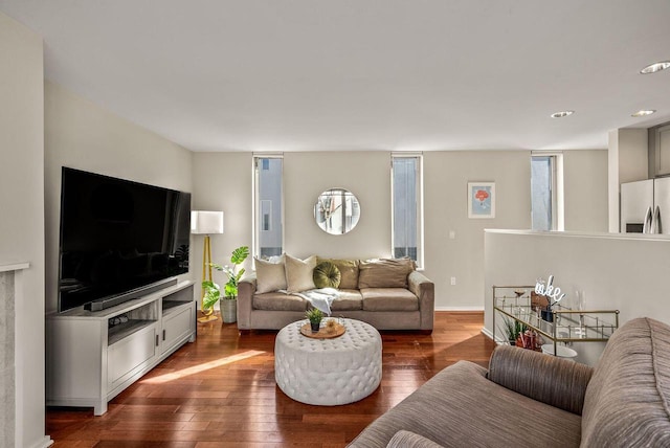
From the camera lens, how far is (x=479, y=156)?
4.95 m

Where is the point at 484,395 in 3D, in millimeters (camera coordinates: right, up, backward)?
(700, -803, -1529)

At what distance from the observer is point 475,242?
16.2ft

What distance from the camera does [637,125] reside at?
3621mm

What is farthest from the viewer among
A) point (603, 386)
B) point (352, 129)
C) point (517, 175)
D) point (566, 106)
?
point (517, 175)

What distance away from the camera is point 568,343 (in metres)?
2.65

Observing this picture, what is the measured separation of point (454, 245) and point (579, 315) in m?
2.50

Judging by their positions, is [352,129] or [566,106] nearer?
[566,106]

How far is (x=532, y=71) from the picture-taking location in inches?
91.7

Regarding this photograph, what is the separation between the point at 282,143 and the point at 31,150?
283cm

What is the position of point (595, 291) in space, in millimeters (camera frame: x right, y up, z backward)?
(1956, -508, -2451)

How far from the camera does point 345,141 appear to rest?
4.32 meters

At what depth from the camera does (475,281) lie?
4.93 metres

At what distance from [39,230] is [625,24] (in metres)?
3.52

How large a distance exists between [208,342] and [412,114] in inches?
129

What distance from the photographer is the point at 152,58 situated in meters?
2.13

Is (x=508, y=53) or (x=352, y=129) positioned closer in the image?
(x=508, y=53)

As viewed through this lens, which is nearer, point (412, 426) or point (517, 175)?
point (412, 426)

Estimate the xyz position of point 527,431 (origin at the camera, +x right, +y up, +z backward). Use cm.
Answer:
(77, -83, -130)

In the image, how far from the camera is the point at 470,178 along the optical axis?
4953 mm

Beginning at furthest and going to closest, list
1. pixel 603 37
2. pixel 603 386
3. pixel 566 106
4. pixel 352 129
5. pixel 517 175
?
pixel 517 175
pixel 352 129
pixel 566 106
pixel 603 37
pixel 603 386

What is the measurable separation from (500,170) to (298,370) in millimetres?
4201

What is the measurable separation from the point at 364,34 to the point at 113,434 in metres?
2.91
